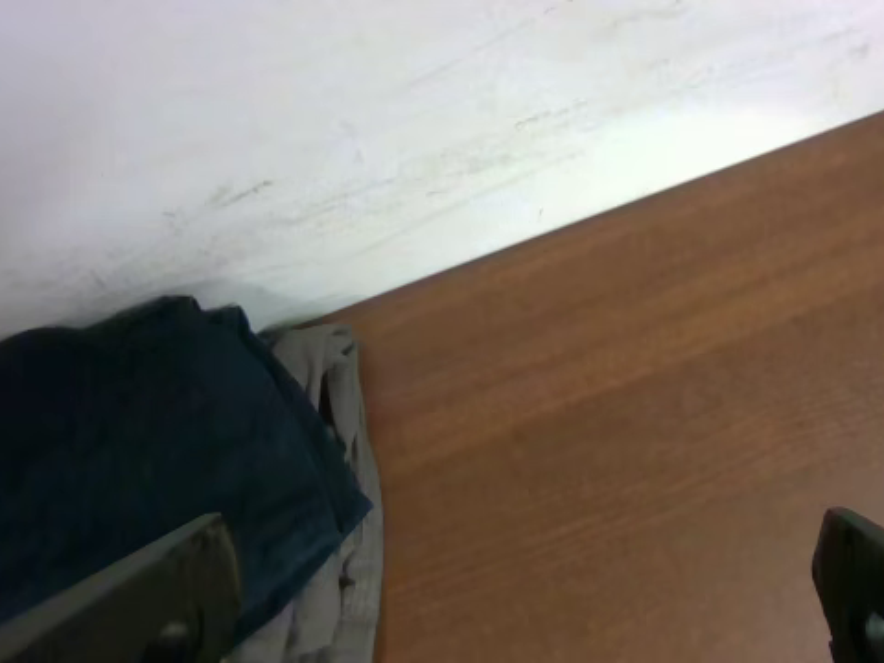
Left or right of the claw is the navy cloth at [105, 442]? left
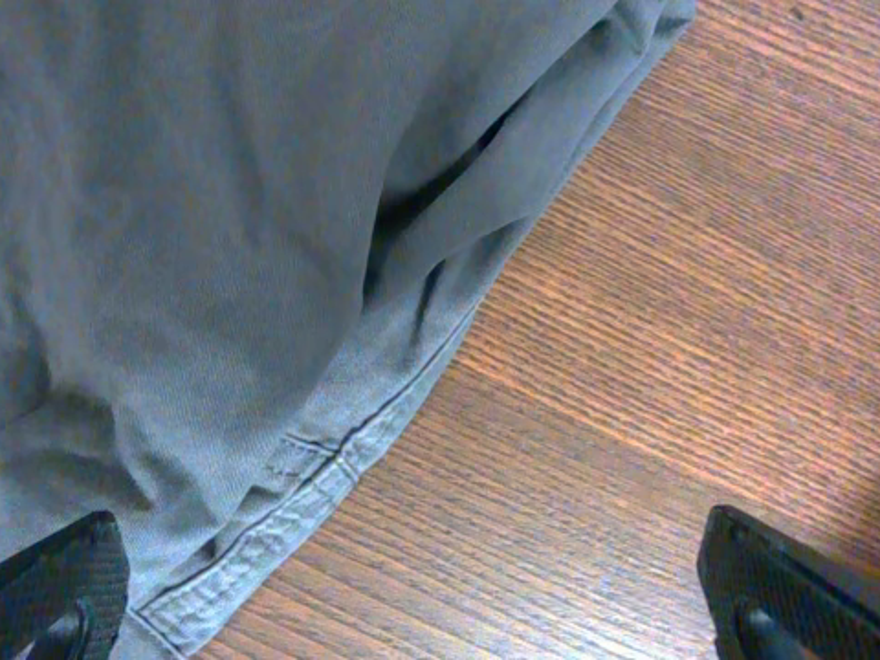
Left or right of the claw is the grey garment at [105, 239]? left
